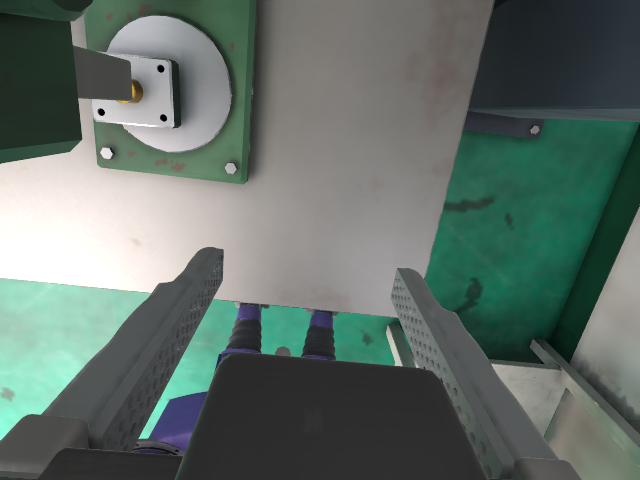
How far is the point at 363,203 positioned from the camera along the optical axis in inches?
18.37

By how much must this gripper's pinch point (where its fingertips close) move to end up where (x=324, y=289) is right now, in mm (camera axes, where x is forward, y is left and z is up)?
(342, -11, -55)

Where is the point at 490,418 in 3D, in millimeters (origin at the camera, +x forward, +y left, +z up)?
(85, -41, -43)

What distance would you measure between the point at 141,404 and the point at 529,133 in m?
1.424

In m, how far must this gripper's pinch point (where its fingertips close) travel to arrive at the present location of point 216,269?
0.043

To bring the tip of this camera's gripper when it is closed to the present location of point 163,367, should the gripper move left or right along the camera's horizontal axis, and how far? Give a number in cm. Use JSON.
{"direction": "left", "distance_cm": 3.8}

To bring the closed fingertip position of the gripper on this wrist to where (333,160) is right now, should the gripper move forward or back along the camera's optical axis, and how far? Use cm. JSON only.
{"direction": "forward", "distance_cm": 27.9}

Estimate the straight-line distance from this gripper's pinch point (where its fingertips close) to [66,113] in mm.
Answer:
140

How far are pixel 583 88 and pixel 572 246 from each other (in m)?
0.954

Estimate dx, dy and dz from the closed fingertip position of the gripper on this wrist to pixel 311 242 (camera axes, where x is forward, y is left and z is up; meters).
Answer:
(0.317, 0.007, 0.013)

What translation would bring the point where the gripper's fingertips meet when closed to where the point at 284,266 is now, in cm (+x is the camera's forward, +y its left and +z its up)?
(32.8, 4.5, -2.1)

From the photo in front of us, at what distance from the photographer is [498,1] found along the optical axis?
42.43 inches

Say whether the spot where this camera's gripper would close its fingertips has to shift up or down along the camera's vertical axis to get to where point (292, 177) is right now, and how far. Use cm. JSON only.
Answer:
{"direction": "up", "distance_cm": 9.7}

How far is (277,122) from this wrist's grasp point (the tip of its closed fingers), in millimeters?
310

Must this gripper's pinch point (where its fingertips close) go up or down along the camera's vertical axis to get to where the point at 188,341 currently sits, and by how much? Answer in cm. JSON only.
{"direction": "down", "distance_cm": 1.8}

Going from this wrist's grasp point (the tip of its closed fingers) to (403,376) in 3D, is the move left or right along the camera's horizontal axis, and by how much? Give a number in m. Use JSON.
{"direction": "right", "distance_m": 0.016}

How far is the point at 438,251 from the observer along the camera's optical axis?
138.2cm

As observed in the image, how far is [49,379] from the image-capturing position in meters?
1.562

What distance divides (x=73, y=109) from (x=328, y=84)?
0.987ft

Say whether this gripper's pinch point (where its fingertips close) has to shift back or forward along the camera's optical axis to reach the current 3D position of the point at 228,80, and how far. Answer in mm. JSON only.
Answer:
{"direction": "forward", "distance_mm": 218}
